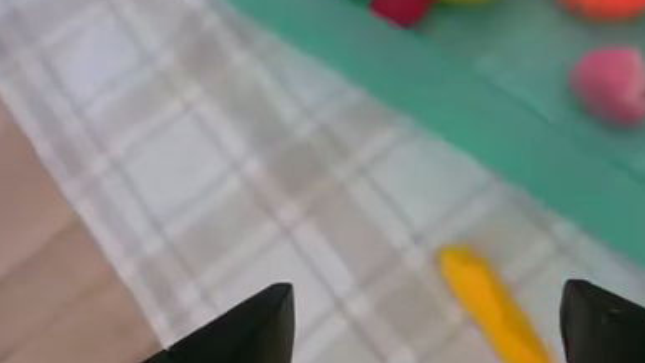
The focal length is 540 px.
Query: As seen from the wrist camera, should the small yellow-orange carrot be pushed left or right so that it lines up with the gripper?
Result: left
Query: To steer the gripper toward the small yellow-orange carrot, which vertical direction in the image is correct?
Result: down
